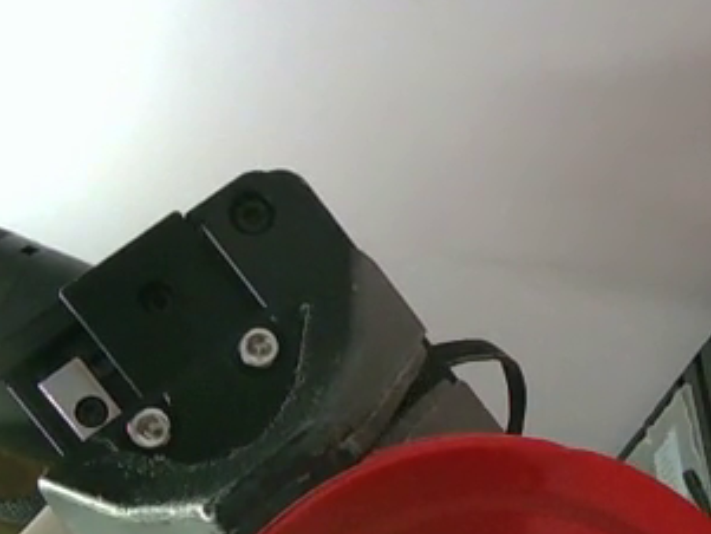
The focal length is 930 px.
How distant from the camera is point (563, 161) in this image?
76.5 cm

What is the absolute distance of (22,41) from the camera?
803 mm

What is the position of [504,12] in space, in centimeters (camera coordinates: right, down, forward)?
(11.4, -19.2, 71.3)

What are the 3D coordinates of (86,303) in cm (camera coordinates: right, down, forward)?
(-5.0, 0.7, 18.1)

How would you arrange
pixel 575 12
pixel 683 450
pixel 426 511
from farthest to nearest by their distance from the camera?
pixel 683 450, pixel 575 12, pixel 426 511

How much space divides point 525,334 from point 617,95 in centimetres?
24.6

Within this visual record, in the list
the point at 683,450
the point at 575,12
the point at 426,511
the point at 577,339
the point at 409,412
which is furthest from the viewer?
the point at 577,339

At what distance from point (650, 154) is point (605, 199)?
0.176ft

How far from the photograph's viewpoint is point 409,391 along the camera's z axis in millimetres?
164

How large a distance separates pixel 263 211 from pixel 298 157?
63.7cm

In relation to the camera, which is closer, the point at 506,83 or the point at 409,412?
the point at 409,412

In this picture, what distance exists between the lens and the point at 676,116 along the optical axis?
0.726 meters

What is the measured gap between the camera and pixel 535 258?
817 mm

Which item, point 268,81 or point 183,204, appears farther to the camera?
point 183,204

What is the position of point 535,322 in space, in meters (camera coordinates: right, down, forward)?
(0.168, 0.052, 0.852)

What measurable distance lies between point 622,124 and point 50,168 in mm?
495

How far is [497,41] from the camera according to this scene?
724 mm

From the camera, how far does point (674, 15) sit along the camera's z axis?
688mm

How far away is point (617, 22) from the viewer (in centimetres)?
69.8

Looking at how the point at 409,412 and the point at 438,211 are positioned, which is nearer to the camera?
the point at 409,412

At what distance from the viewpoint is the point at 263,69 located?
0.774 metres

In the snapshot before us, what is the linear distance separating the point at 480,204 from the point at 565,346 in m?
0.169

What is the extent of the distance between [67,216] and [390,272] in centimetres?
29.7
